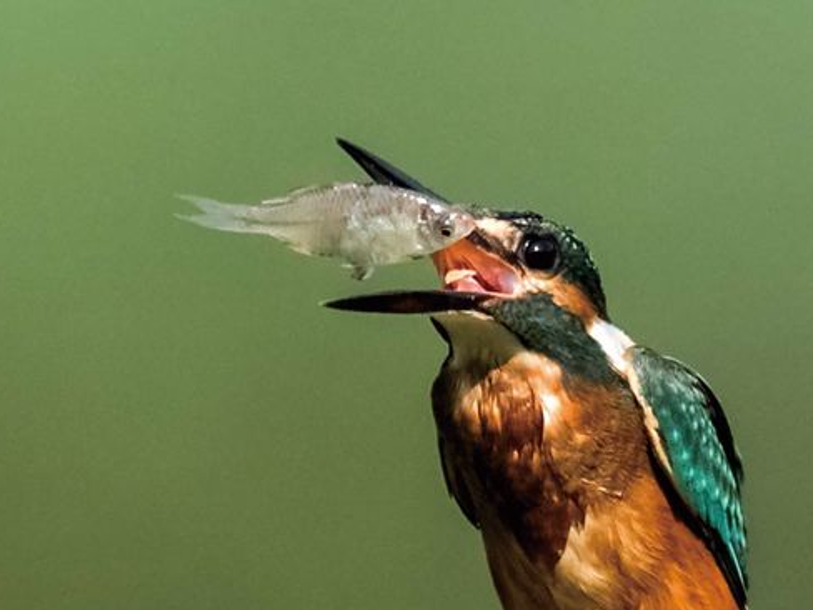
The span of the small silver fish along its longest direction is 0.05 meters.
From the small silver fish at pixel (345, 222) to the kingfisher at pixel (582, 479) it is 0.09 meters.
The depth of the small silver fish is 0.48 meters.
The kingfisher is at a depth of 0.53 meters.
